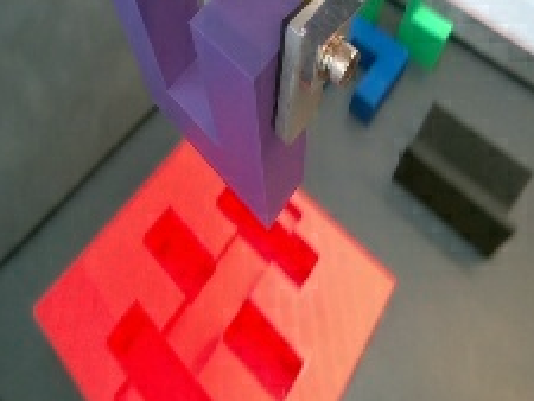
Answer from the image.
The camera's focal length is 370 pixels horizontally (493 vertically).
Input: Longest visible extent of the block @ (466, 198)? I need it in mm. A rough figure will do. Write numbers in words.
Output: One hundred thirty-one millimetres.
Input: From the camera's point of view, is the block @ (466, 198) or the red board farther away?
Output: The block.
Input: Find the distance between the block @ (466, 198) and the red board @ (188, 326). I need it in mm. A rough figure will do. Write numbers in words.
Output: Two hundred ninety-eight millimetres.
